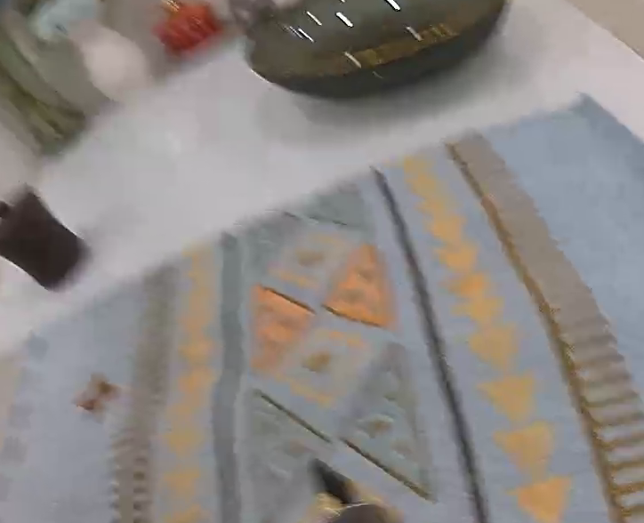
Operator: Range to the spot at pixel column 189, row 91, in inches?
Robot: 29.9 in
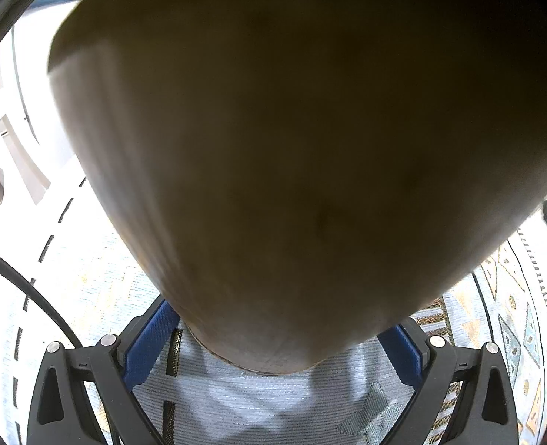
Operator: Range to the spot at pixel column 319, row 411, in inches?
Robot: 3.3 in
